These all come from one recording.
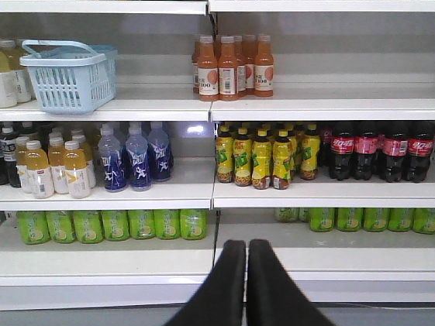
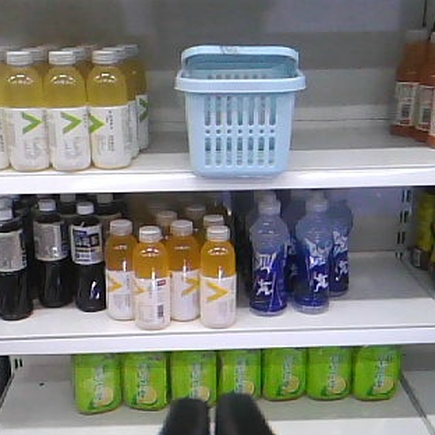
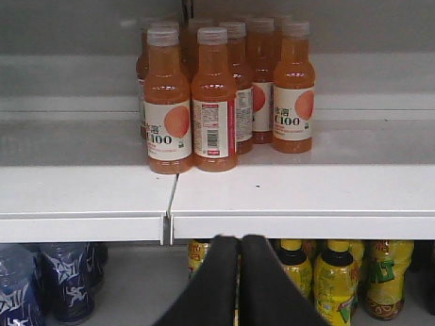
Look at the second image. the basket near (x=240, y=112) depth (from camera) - 1.0 meters
